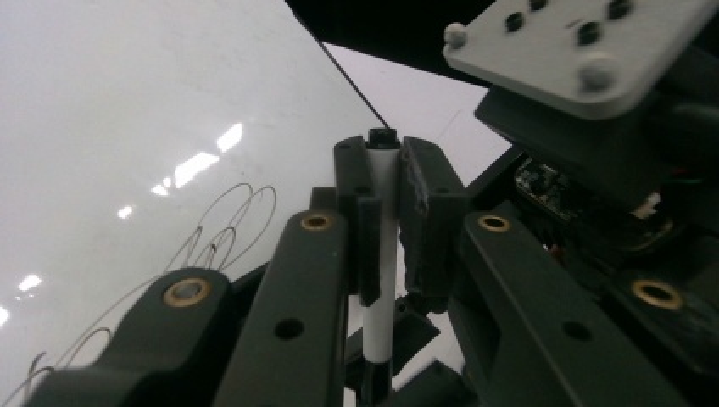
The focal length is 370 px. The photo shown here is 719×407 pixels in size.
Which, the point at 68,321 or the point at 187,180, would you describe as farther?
the point at 187,180

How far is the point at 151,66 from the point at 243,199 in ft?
0.29

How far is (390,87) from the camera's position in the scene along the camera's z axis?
0.45 m

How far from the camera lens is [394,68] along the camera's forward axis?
0.48m

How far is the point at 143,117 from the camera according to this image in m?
0.19

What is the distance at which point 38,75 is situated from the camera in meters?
0.17

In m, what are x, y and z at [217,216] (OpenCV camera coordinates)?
(-0.078, 0.007, 0.202)

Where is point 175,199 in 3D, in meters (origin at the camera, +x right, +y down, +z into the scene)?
(-0.097, -0.002, 0.193)

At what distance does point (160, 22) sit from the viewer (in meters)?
0.21

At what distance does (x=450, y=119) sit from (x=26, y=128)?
1.135 ft

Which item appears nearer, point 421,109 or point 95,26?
point 95,26

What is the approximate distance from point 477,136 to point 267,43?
22.8 cm

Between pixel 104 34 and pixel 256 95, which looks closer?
pixel 104 34

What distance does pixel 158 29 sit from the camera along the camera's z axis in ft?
0.69

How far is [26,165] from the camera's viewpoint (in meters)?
0.16

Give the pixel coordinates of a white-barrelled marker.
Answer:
[384,255]

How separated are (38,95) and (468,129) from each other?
343 millimetres

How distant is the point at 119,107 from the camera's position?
0.19m
